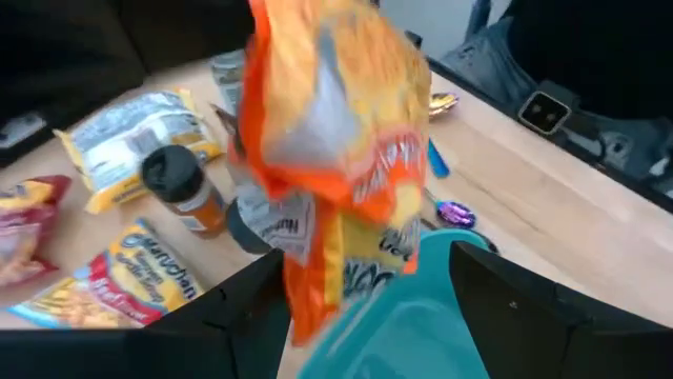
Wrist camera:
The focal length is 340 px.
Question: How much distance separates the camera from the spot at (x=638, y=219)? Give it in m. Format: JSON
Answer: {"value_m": 0.362}

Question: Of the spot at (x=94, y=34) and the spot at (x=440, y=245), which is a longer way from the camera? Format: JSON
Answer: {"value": "spot at (x=440, y=245)"}

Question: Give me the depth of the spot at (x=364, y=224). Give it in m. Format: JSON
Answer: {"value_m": 0.078}

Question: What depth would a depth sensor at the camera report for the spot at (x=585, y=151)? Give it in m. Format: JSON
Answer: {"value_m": 0.400}

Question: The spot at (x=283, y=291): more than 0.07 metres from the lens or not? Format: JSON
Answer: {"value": true}

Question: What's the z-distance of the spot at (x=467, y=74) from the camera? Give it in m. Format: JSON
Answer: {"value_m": 0.721}

